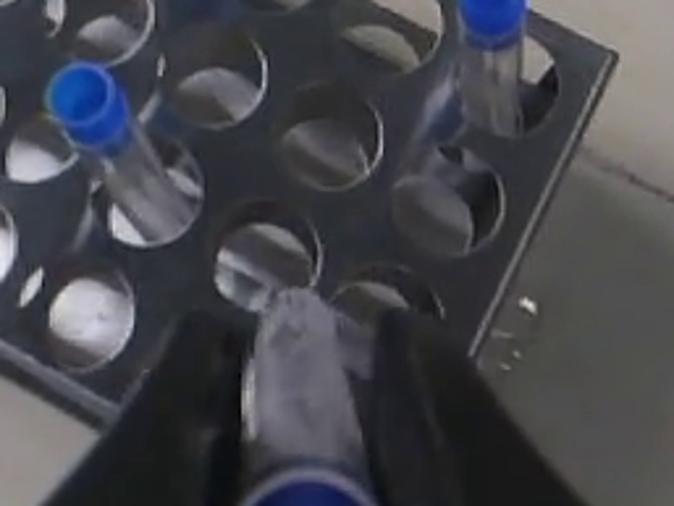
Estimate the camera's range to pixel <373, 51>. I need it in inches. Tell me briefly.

Approximately 10.3 in.

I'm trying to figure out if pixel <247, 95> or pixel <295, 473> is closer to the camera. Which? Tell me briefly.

Pixel <295, 473> is closer to the camera.

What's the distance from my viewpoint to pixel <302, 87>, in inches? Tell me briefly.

Its depth is about 9.8 in.

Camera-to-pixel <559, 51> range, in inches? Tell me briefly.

Estimated at 9.9 in.

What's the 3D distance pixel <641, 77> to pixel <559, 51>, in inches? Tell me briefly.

It comes to 3.9 in.

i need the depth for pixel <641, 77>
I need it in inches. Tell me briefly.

Roughly 13.6 in from the viewpoint.

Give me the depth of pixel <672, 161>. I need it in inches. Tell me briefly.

It's roughly 13.5 in from the lens.

